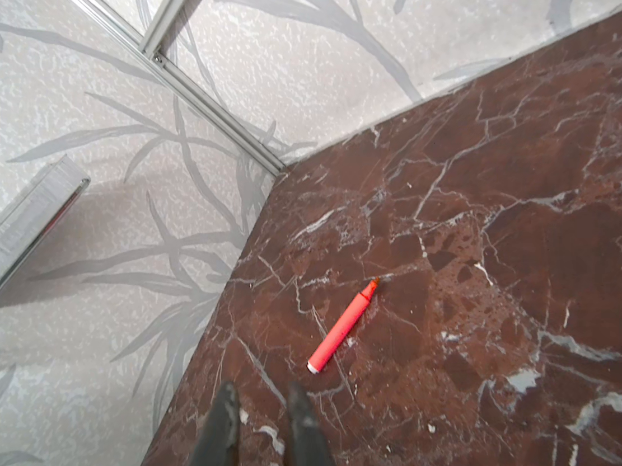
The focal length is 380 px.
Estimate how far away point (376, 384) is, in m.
0.363
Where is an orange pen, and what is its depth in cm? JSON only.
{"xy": [361, 301], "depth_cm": 42.7}
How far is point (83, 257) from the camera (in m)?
0.695
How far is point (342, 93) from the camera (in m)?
0.697
